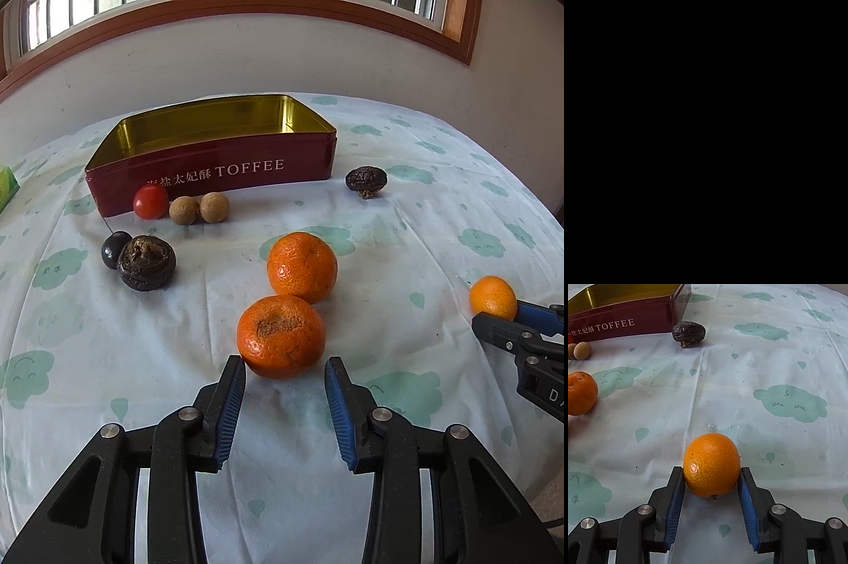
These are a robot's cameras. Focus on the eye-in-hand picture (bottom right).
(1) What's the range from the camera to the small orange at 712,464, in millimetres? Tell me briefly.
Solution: The small orange at 712,464 lies at roughly 105mm from the camera.
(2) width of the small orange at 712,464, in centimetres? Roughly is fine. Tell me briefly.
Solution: A grasp on the small orange at 712,464 requires a jaw opening of about 3cm.
